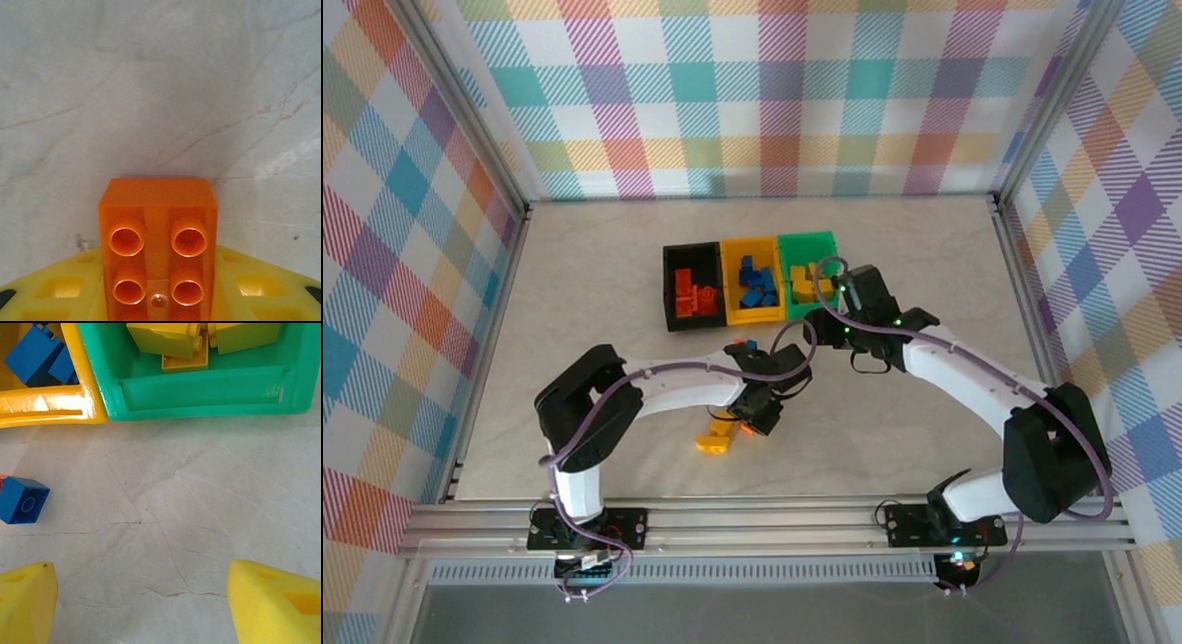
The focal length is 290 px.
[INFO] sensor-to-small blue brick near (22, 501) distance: 220 mm
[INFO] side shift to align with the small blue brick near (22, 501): 87 mm to the left
